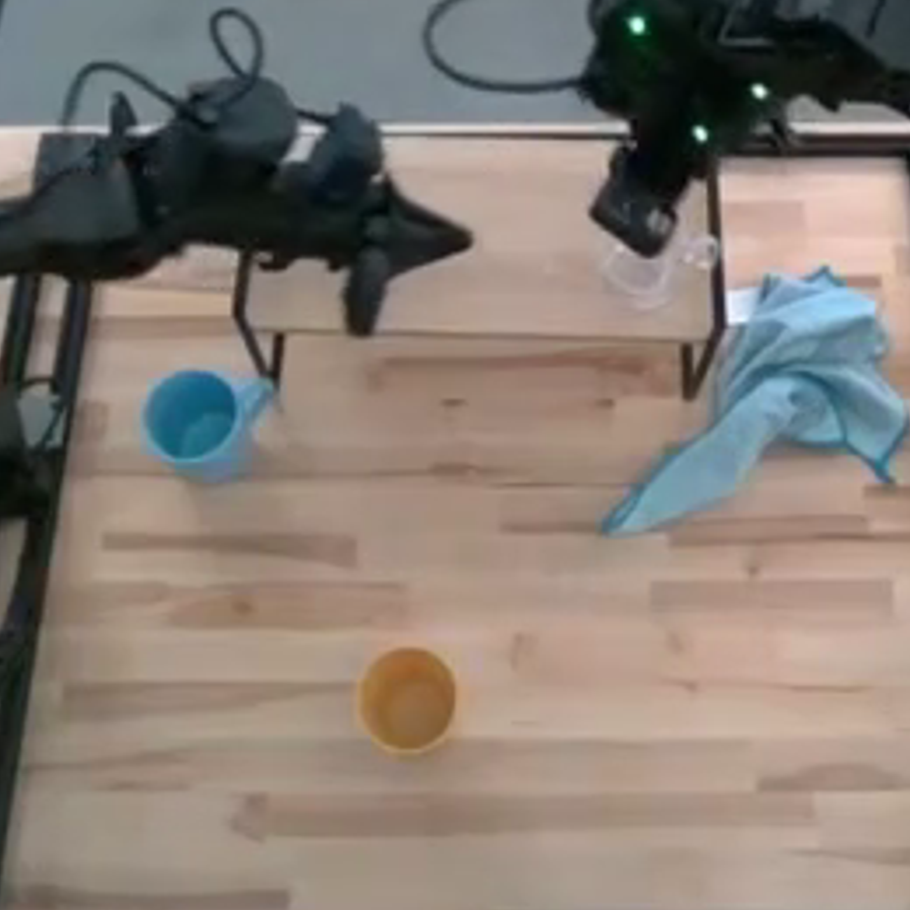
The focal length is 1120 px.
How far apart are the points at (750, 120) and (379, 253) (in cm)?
25.3
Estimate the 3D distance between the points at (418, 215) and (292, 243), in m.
0.098
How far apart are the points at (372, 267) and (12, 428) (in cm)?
39.4
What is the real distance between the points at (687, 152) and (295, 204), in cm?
26.5
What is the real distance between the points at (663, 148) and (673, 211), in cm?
4.6
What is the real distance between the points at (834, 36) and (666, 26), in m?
0.099
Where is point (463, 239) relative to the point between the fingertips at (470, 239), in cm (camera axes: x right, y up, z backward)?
-0.5, -0.1, 1.0
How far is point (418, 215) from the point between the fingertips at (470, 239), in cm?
4.5
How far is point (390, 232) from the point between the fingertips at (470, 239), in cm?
7.9
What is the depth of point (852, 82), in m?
0.623
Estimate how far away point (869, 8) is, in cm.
59.8
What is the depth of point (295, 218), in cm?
76.5
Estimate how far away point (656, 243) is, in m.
0.720
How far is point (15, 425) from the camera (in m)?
0.927
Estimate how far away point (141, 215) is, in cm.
72.1
